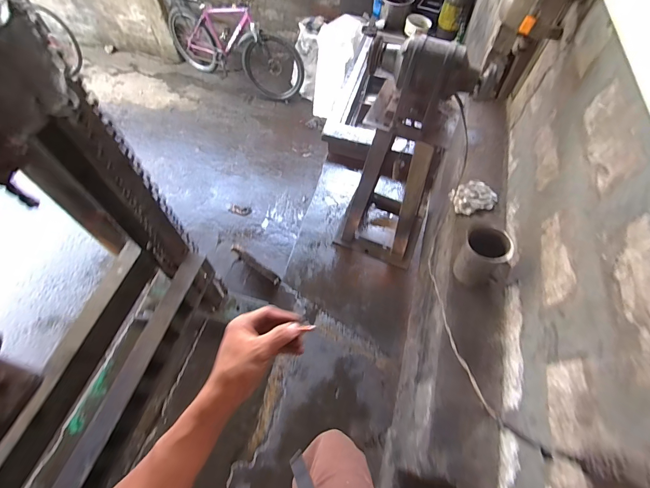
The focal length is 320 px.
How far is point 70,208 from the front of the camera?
152.8cm

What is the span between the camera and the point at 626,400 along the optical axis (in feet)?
1.788

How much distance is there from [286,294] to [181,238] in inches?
28.57

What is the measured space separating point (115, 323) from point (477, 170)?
157.5cm

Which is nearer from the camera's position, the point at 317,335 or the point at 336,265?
the point at 317,335

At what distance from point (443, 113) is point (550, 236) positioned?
0.566 metres

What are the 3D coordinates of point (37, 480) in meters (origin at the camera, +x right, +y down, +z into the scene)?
(-1.135, 0.933, 1.264)

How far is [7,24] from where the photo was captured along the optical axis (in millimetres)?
431

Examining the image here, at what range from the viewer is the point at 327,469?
28.04 inches

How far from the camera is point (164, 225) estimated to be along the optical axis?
3.124ft

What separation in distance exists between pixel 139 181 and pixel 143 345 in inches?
18.93

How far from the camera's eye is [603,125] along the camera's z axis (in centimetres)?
82.6

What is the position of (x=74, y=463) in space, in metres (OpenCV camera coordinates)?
(-0.640, 0.560, 0.818)

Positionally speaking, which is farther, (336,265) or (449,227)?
(336,265)

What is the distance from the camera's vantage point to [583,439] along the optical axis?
2.003 ft

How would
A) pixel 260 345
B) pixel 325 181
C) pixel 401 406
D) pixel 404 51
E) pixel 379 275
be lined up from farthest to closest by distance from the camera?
1. pixel 325 181
2. pixel 379 275
3. pixel 401 406
4. pixel 404 51
5. pixel 260 345

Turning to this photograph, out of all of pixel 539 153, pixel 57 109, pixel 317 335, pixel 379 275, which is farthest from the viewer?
pixel 379 275

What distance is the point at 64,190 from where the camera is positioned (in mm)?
1486

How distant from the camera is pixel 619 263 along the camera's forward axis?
644 mm

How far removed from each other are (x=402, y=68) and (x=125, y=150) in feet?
2.748

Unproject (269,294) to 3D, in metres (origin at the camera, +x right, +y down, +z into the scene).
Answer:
(-0.291, 0.261, 1.670)

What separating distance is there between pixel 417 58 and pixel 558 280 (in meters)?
0.758

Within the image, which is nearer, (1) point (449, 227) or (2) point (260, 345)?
(2) point (260, 345)
